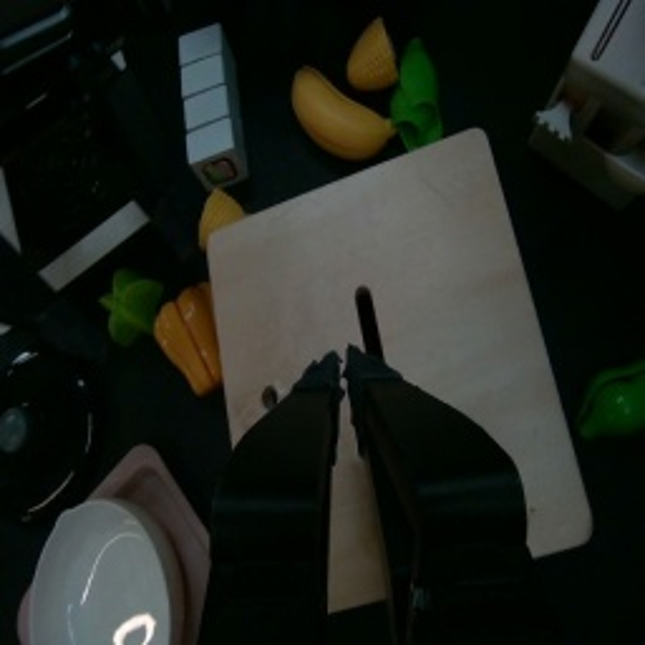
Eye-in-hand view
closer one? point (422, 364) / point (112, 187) point (422, 364)
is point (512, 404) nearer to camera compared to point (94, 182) Yes.
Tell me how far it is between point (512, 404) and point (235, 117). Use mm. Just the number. 275
